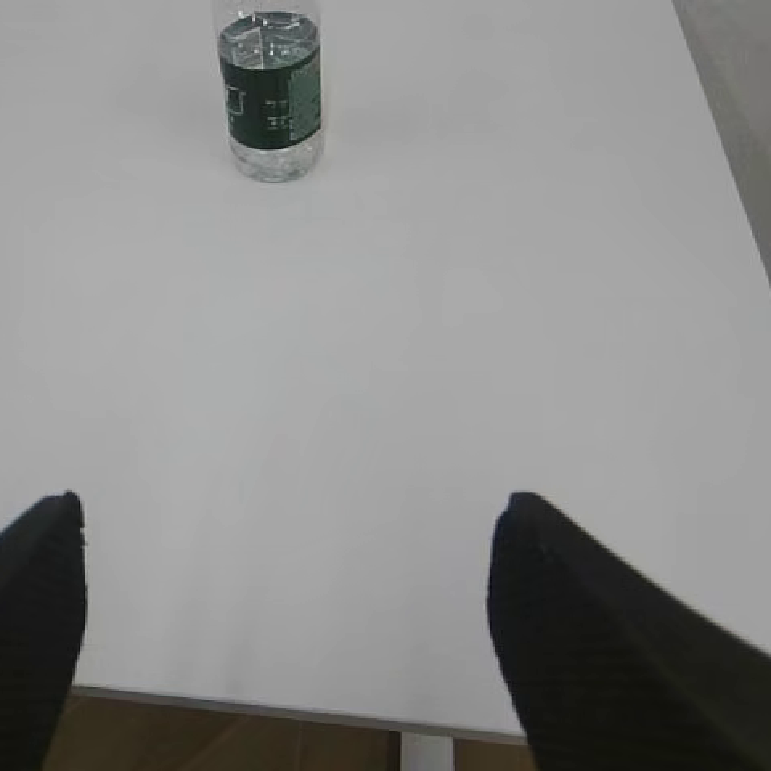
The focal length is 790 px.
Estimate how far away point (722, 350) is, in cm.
40.2
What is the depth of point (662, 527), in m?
0.35
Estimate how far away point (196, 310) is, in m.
0.43
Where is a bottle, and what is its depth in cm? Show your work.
Position in the image: (272, 95)
Edges: (225, 92), (321, 88)
Apparent size = √((321 - 225)² + (92 - 88)²) = 96 px
Actual size ≈ 5.5 cm
Depth = focal length · actual size / apparent size = 790 · 5.5 / 96 = 45.3 cm
